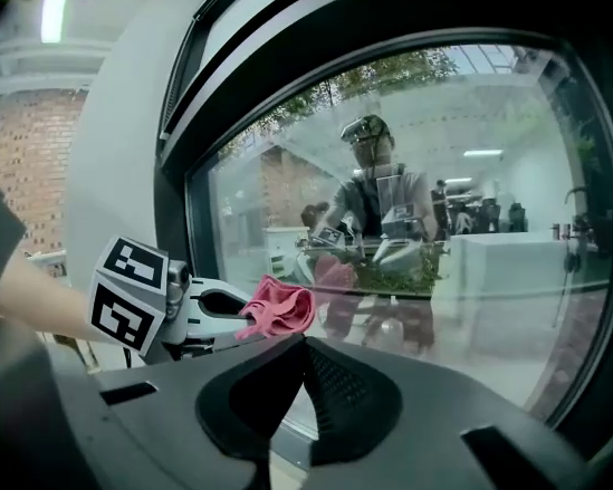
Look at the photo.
Query: Find the distance between the surface at (198, 382) and the surface at (298, 342). Reply in plain English.
Result: About 6.0 centimeters.
Query: How far off is the surface at (179, 304) from whoever took this picture? Reply in plain English.
Result: The depth is 13.8 centimeters.
Query: is the surface at (315, 351) further away than 20 centimeters from cam
Result: No
Query: Depth-wise, which is further back, the surface at (191, 200) or the surface at (326, 368)? Reply in plain English.
Result: It would be the surface at (191, 200).
Query: How much farther away does the surface at (298, 342) sit than the surface at (198, 382)? Reply in plain English.
Result: That's about 4.8 centimeters.
Query: the depth at the surface at (313, 391)? Reply in plain English.
Result: 8.8 centimeters from the camera.
Query: what is distance between the surface at (326, 368) and the surface at (315, 351)
Reply in plain English.
Result: About 1.3 centimeters.
